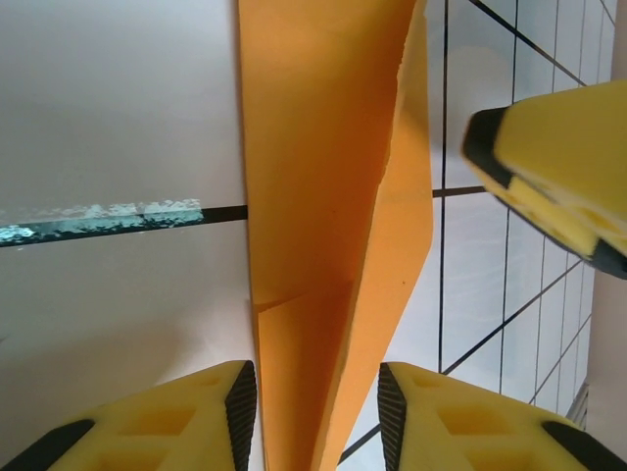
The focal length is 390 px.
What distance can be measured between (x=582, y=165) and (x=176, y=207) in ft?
0.308

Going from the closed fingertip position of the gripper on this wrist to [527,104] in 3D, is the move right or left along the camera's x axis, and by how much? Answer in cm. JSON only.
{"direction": "right", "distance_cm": 5.2}

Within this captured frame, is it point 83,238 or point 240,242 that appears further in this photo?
point 240,242

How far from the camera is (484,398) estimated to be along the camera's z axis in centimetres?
7.1

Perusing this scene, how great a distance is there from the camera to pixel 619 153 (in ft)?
0.261

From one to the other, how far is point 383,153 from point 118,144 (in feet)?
0.320

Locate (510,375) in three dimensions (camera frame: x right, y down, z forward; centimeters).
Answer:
(15.8, 10.9, 30.5)

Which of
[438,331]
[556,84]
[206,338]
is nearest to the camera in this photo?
[206,338]

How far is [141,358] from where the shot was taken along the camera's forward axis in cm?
9.2

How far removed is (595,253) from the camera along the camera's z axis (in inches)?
5.45

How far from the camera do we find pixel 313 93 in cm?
12.3

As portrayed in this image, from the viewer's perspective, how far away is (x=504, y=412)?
66mm

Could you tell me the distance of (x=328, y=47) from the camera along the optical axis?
128mm

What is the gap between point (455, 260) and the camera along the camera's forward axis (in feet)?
0.697

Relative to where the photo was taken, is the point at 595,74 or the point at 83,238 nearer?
the point at 83,238

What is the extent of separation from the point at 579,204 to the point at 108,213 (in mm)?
106

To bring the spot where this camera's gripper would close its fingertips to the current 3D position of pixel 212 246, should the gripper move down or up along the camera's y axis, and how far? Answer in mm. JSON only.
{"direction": "up", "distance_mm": 32}

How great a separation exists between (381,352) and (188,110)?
4.69 inches

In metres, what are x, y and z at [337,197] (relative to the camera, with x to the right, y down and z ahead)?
(0.009, -0.014, 0.134)

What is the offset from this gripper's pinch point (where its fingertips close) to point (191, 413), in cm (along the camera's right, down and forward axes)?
(-2.3, -0.2, -2.4)

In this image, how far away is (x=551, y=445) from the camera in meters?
0.057

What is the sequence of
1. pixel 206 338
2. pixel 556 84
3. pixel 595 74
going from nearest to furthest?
1. pixel 206 338
2. pixel 556 84
3. pixel 595 74

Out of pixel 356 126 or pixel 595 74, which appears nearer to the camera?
pixel 356 126

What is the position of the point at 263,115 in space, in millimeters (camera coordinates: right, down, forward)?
(-14, -35, 111)

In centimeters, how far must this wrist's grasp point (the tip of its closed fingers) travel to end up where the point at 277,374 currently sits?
3.1

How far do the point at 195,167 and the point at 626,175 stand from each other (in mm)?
96

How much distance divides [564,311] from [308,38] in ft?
1.471
